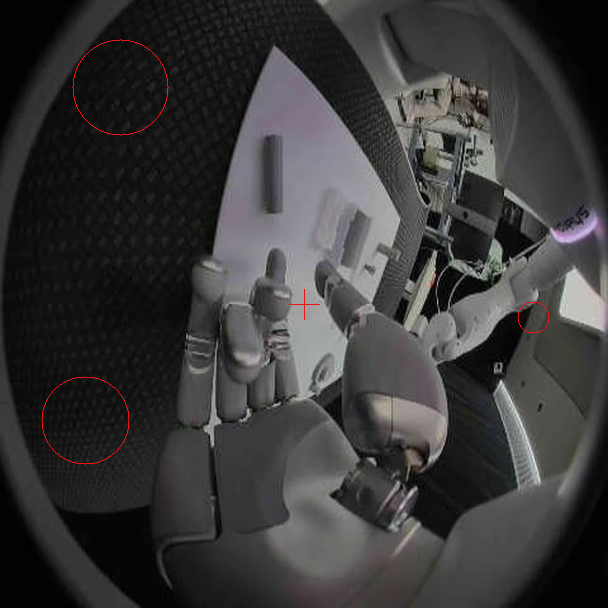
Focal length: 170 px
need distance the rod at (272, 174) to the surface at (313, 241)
Around 8.9 cm, point to point.
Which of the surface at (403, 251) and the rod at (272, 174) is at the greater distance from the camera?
The surface at (403, 251) is deeper.
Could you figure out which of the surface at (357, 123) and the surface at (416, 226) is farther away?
The surface at (416, 226) lies farther out.
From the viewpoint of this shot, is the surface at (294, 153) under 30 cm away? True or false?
true
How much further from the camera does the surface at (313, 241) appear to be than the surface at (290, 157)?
The gap is 6.0 cm.
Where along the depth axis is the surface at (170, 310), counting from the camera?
12.0 cm, roughly.
